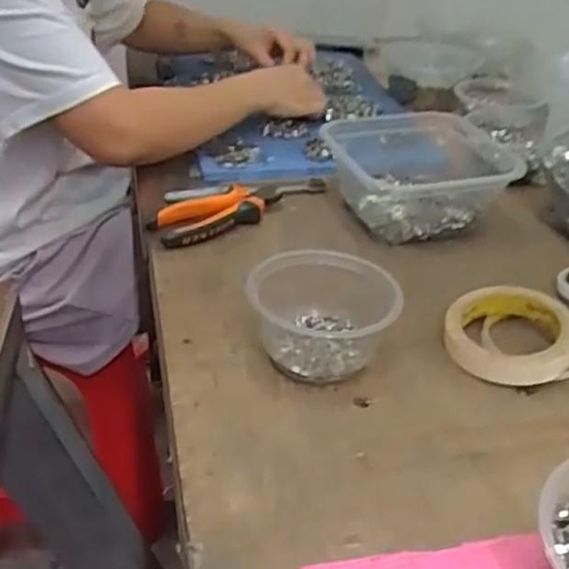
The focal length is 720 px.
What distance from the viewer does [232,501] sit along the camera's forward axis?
0.455m

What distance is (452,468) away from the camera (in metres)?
0.486

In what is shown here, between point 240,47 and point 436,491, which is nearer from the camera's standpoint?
point 436,491

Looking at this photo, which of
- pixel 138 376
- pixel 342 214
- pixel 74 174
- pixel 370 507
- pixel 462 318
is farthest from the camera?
pixel 138 376

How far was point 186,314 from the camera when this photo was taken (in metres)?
0.605

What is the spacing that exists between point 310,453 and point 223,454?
5.8 centimetres

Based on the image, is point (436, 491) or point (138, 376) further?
point (138, 376)

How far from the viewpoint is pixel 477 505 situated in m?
0.469

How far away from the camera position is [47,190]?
34.61 inches

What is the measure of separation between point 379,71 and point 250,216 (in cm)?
50.6

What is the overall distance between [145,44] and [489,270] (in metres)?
0.676

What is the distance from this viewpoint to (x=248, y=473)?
0.471 metres

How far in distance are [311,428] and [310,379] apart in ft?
0.147

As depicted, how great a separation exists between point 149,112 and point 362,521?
1.866 feet

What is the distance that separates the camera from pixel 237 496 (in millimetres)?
458

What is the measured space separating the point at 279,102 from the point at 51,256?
0.348 m

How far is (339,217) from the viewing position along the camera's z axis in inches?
30.73

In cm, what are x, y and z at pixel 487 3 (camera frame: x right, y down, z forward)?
(31.2, -43.4, 110.3)

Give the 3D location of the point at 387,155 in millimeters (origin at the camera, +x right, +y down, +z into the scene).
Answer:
(120, -152, 839)

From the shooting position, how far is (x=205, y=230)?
27.39 inches

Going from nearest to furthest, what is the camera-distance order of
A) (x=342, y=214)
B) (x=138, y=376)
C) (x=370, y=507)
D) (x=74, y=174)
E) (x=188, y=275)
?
1. (x=370, y=507)
2. (x=188, y=275)
3. (x=342, y=214)
4. (x=74, y=174)
5. (x=138, y=376)

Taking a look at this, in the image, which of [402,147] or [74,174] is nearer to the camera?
[402,147]

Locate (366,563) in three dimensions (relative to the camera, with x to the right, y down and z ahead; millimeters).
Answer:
(46, 156, 408)
